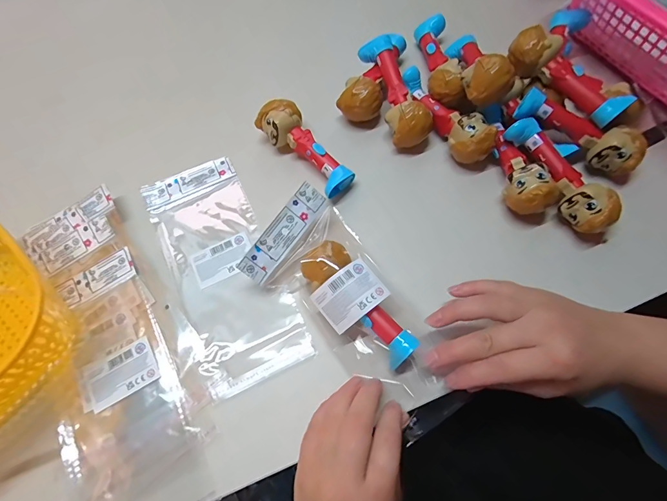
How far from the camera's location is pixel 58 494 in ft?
0.929

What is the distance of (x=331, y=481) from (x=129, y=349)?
0.686ft

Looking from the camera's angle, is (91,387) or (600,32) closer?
(91,387)

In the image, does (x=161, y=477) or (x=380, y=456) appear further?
(x=161, y=477)

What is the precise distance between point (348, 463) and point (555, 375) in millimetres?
153

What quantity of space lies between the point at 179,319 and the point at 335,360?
0.149m

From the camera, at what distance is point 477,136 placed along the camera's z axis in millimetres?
350

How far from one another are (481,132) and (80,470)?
0.454 meters

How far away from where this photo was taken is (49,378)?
32.0cm

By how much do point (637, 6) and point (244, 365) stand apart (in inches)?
19.10

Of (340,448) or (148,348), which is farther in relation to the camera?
(148,348)

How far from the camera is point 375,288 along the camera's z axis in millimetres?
296

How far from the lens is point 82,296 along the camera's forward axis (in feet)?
1.131

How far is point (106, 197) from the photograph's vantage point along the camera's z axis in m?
0.364

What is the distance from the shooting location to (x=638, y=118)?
0.362 metres

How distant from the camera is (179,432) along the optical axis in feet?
0.972

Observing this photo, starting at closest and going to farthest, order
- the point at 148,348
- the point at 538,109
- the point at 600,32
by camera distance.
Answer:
the point at 148,348 < the point at 538,109 < the point at 600,32

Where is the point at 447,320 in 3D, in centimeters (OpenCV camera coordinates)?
(8.9, 5.5, 28.2)

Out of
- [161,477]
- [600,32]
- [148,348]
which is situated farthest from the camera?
[600,32]

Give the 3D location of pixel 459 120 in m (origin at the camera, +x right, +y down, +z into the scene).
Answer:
(0.124, -0.128, 0.355)

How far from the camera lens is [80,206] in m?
0.365

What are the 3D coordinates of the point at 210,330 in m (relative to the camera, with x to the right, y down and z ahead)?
(-0.111, 0.072, 0.328)

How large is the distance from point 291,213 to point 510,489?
36.4cm
